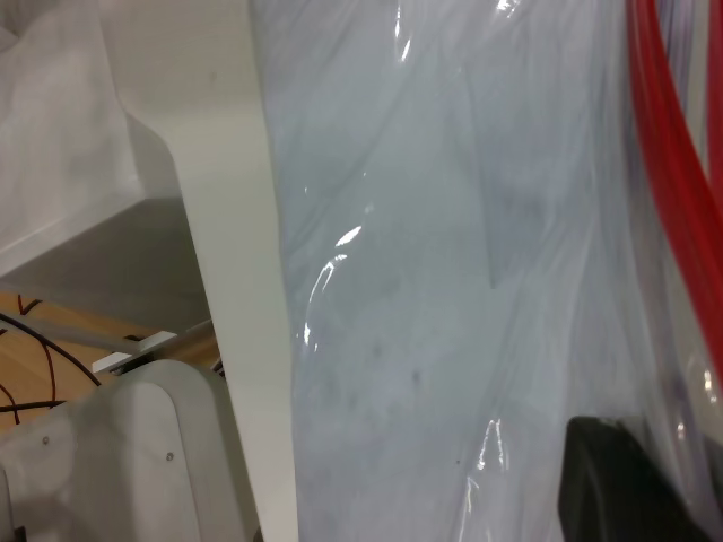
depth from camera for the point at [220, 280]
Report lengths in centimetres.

About 32.8 cm.

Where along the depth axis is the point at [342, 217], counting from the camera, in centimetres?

Approximately 30.9 cm.

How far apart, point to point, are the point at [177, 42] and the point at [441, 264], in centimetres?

About 19.7 cm.

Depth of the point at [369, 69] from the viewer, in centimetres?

It's about 32.1 cm away.

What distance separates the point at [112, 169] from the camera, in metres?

Roughly 0.753 m.

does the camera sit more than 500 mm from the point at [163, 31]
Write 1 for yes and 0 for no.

0

